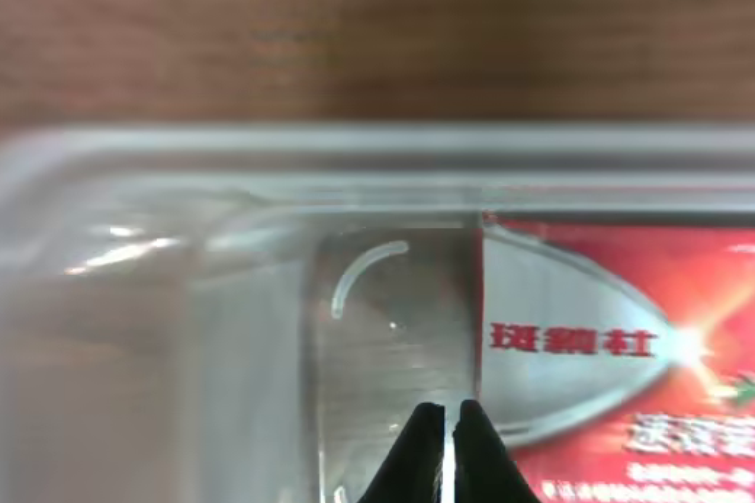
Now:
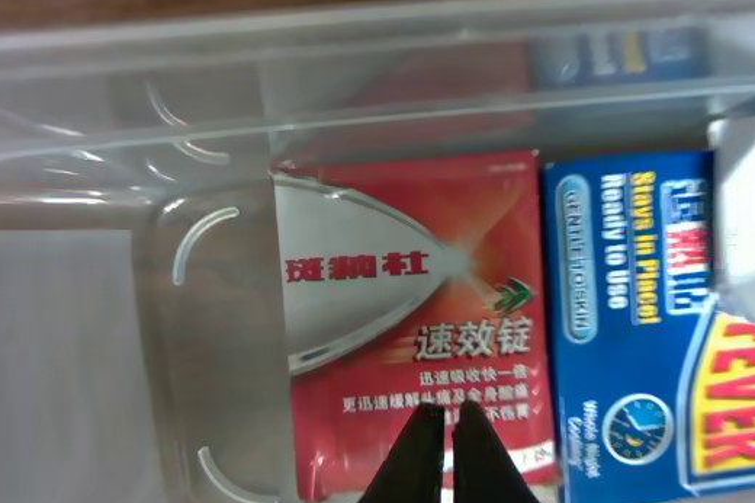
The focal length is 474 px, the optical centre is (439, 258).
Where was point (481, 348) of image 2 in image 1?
[701, 445]
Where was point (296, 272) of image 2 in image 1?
[506, 338]
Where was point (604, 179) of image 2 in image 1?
out of view
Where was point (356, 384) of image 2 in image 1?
[558, 468]
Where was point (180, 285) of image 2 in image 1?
[338, 318]
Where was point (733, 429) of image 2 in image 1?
out of view
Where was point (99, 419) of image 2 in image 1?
[240, 445]
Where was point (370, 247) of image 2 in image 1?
[592, 321]
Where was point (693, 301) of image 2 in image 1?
out of view
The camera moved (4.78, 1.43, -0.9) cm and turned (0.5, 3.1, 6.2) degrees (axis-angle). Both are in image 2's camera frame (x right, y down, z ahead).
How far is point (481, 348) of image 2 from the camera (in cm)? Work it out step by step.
Same point in image 1: (701, 445)
Lens distortion: small
Without the rotation = (701, 445) rotated by (-0.5, -3.1, -6.2) degrees = (687, 417)
Shift in x = 687 - 481 = 206 px
Pixels from centre = 687 - 439 = 248 px
Depth = (focal length * move right - pixels from centre * move ahead) / shift = (474 * 4.78 - 248 * (-0.9)) / 206 = (2265.72 - (-223.2)) / 206 = 2488.92 / 206 = 12.1 cm
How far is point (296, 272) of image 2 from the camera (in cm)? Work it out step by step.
Same point in image 1: (506, 338)
Lens distortion: small
Without the rotation = (506, 338) rotated by (-0.5, -3.1, -6.2) degrees = (489, 335)
Shift in x = 489 - 296 = 193 px
Pixels from centre = 489 - 439 = 50 px
Depth = (focal length * move right - pixels from centre * move ahead) / shift = (474 * 4.78 - 50 * (-0.9)) / 193 = (2265.72 - (-45)) / 193 = 2310.72 / 193 = 12.0 cm
